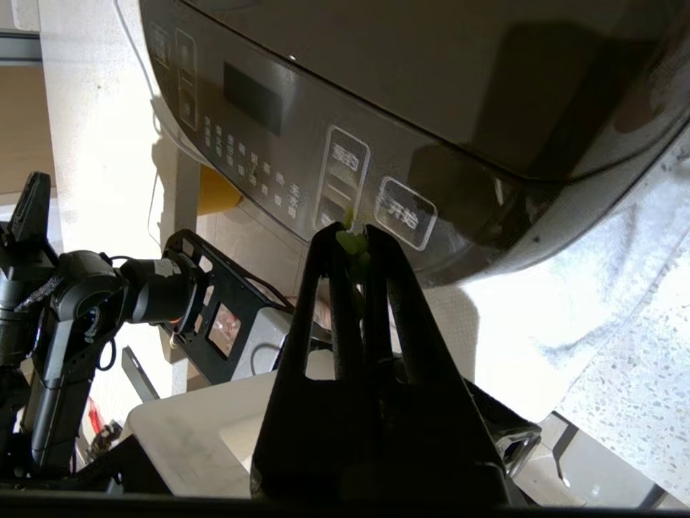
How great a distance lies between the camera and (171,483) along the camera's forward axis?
0.865ft

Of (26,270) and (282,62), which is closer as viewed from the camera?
(282,62)

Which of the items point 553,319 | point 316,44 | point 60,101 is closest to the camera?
point 316,44

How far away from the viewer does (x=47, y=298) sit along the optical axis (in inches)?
18.91

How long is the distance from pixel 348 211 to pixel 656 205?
20.3 centimetres

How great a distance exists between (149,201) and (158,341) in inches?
11.28

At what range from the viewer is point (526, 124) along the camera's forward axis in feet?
0.381

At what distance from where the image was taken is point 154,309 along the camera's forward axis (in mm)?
582

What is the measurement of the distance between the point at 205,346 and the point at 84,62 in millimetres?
560

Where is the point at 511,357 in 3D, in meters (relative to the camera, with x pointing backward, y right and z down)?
(-0.364, 0.126, 0.075)

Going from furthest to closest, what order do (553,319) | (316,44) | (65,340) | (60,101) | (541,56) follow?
1. (60,101)
2. (65,340)
3. (553,319)
4. (316,44)
5. (541,56)

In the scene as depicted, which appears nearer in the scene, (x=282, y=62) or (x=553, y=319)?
(x=282, y=62)

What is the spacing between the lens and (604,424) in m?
0.330

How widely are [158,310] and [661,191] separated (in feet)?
1.751

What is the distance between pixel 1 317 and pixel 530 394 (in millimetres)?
503

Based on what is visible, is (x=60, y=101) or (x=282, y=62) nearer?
(x=282, y=62)

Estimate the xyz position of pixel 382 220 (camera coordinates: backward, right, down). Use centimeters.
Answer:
(-15.8, 1.2, -1.3)

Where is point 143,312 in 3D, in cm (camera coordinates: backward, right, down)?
(-57.2, -25.7, 6.8)

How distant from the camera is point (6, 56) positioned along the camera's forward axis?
3.125ft

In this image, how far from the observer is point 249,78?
18.0 cm

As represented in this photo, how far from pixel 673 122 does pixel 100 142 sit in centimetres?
89.0

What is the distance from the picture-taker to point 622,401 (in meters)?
0.316

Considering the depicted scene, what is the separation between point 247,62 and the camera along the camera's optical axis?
0.178m
